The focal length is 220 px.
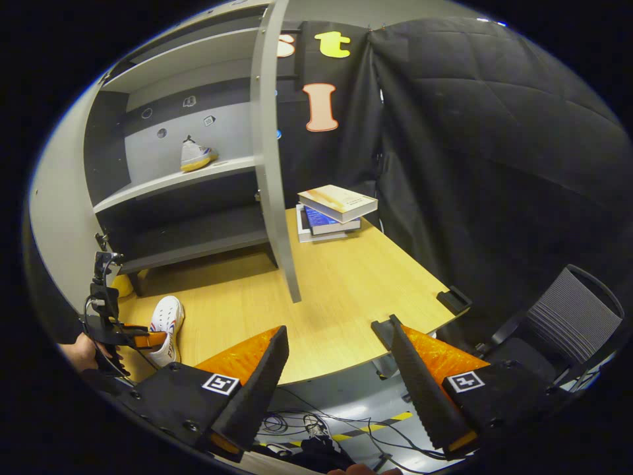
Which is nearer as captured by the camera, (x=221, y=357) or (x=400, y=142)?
(x=221, y=357)

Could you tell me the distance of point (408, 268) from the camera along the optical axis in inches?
20.47

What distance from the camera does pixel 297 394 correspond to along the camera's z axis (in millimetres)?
842

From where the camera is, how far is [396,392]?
30.85 inches

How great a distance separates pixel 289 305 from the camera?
0.446 metres

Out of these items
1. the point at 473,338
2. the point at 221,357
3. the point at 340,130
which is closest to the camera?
the point at 221,357

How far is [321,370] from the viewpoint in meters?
0.299

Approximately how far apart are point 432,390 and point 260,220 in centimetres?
57.7

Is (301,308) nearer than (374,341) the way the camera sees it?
No

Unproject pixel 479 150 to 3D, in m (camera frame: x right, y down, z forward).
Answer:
(0.513, -0.329, 0.470)

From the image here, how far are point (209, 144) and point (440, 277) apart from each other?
3.429 ft

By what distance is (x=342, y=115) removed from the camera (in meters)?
0.824

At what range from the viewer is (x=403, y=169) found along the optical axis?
32.25 inches

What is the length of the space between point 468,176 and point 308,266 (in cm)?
62.1

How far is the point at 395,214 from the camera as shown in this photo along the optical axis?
2.943ft

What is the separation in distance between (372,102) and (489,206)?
2.433 feet

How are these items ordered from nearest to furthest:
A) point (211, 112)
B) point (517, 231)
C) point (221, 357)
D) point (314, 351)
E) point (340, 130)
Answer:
point (221, 357), point (314, 351), point (517, 231), point (211, 112), point (340, 130)

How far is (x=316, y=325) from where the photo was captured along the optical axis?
0.392m

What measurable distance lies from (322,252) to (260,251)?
0.652 feet

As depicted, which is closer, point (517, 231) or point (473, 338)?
point (517, 231)

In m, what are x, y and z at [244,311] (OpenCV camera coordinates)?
(-0.168, 0.189, 0.432)

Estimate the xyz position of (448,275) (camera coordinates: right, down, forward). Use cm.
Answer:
(52.9, 17.3, 71.2)

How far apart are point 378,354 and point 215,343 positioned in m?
0.327
